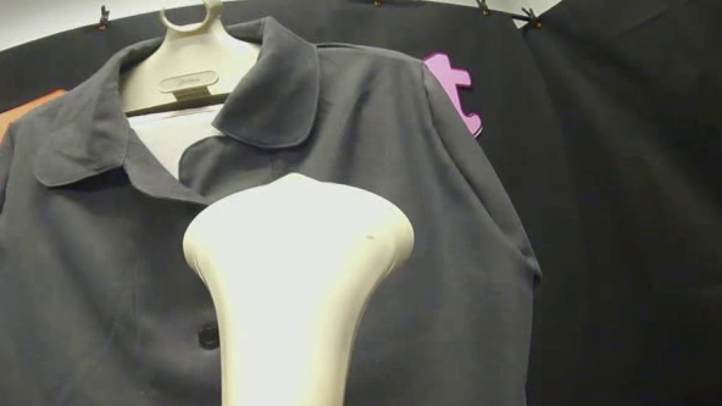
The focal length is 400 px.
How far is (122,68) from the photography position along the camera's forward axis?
296 millimetres

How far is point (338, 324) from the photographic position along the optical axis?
117mm

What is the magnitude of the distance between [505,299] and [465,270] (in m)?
0.035

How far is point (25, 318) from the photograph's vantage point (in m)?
0.198

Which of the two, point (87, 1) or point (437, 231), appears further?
point (87, 1)

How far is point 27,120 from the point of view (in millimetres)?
268

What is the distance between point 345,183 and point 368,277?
0.154 m

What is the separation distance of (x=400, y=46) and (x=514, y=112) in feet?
1.227

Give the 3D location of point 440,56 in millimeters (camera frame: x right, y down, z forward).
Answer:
(243, -477, 1059)

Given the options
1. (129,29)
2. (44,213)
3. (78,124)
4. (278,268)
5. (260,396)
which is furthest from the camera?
(129,29)

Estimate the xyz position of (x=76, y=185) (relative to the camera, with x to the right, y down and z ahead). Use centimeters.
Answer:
(-20.5, -2.1, 23.9)

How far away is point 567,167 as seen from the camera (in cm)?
105.0

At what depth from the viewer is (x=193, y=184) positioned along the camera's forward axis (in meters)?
0.255

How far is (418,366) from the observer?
238 mm

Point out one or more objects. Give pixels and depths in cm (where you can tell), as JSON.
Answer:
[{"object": "pale hanger", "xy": [189, 67]}, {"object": "dark grey shirt", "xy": [96, 283], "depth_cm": 22.2}, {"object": "steamer", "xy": [285, 367], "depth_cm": 10.3}]

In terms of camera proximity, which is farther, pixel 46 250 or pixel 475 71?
pixel 475 71

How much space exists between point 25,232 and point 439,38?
116.1 centimetres

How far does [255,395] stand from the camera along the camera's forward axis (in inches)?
3.84
